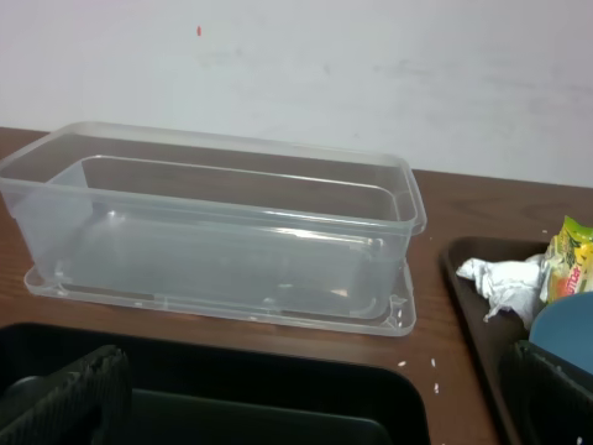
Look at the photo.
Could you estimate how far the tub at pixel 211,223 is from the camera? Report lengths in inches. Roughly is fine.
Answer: 11 inches
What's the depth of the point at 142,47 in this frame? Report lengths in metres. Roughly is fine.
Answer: 0.56 metres
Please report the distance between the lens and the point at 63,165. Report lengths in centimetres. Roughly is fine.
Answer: 37 centimetres
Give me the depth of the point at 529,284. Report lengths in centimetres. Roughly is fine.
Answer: 33 centimetres
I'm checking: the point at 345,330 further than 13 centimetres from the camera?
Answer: yes
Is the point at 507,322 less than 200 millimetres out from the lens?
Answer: no
